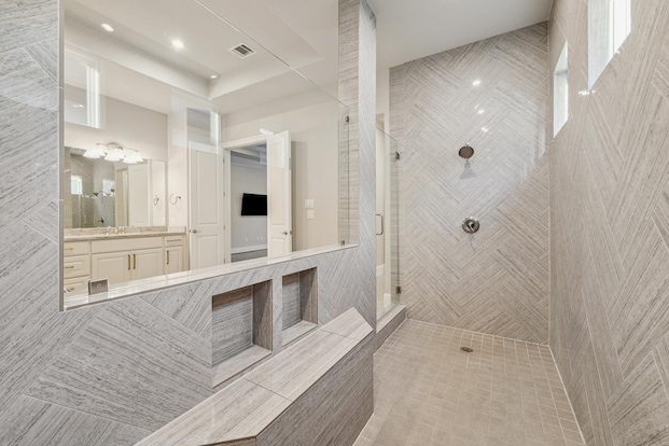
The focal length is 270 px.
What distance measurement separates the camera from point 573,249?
180cm

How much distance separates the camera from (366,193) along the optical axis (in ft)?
7.93

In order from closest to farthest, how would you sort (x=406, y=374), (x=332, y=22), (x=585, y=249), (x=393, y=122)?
(x=585, y=249)
(x=406, y=374)
(x=332, y=22)
(x=393, y=122)

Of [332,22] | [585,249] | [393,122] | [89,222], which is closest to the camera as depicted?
[89,222]

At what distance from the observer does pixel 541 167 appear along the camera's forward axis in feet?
8.81

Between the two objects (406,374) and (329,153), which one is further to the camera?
(329,153)

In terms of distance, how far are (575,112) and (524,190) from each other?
112 centimetres

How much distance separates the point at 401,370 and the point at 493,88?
9.55ft

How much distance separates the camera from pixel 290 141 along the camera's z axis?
8.67 feet

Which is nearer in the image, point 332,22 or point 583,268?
point 583,268

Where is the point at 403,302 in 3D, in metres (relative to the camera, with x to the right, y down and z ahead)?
(0.85, 0.98, 3.38)

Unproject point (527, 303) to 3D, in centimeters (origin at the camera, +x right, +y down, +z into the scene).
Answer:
(194, 81, 275)

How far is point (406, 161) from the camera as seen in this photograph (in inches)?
131

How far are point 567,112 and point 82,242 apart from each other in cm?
306

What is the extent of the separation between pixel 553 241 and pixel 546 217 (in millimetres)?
290

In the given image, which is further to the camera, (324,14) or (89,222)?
(324,14)

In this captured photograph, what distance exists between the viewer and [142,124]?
5.38 feet

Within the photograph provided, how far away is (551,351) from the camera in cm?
254

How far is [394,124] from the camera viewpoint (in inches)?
134

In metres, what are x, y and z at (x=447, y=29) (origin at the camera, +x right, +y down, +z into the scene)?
(1.13, -1.93, 2.72)

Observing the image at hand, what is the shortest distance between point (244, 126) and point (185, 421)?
1896mm

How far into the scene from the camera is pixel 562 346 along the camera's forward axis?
2107 millimetres

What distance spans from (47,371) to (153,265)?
0.63m
